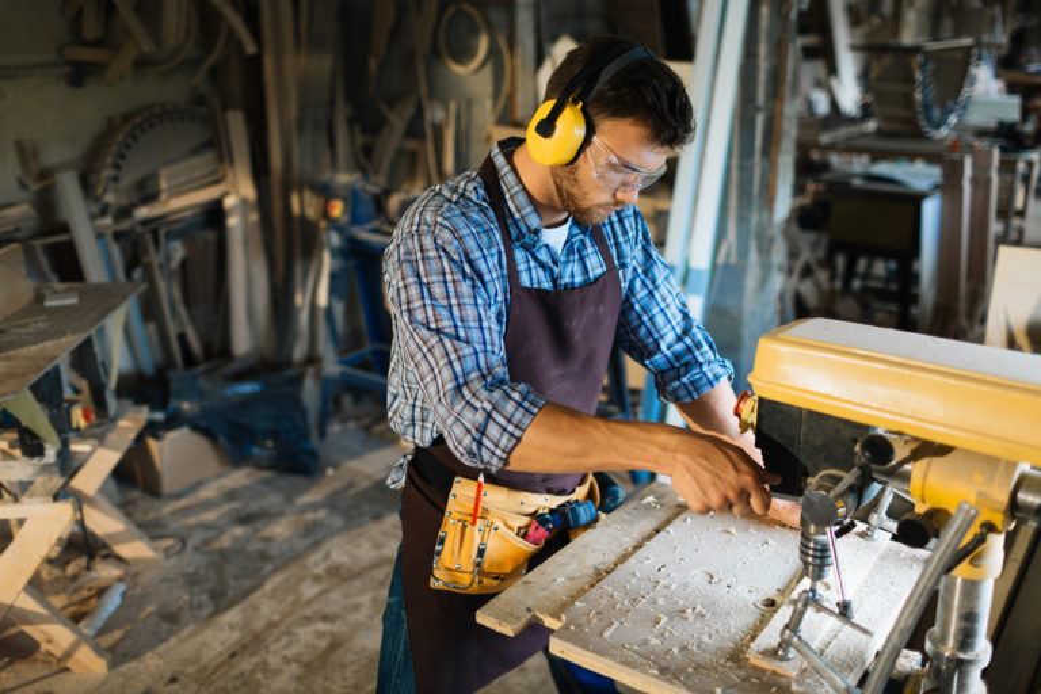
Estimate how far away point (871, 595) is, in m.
1.307
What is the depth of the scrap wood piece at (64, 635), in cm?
268.4
